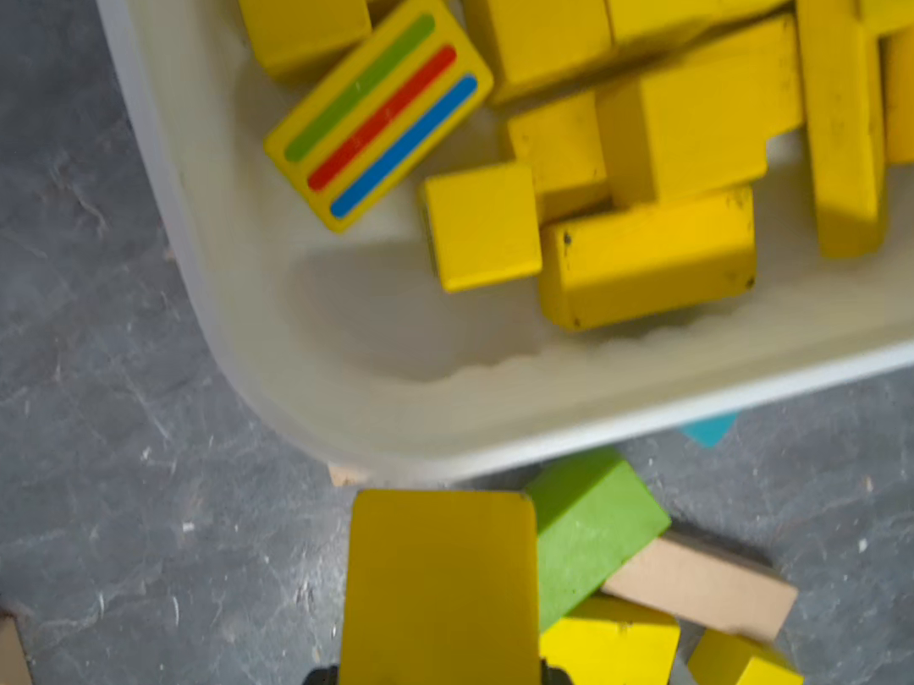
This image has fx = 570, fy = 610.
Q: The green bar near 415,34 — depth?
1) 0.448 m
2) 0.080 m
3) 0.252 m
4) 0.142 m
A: 4) 0.142 m
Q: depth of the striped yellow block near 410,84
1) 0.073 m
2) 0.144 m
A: 2) 0.144 m
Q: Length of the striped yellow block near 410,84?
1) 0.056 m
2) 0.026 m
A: 1) 0.056 m
